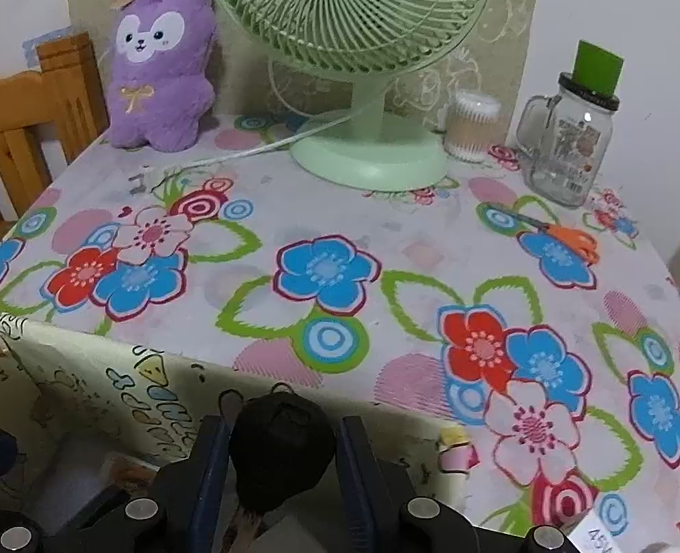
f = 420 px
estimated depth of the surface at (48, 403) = 16.0 centimetres
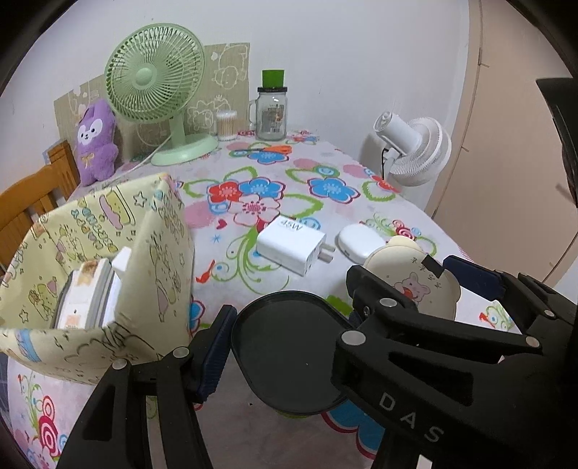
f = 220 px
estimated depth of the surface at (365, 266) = 13.1 centimetres
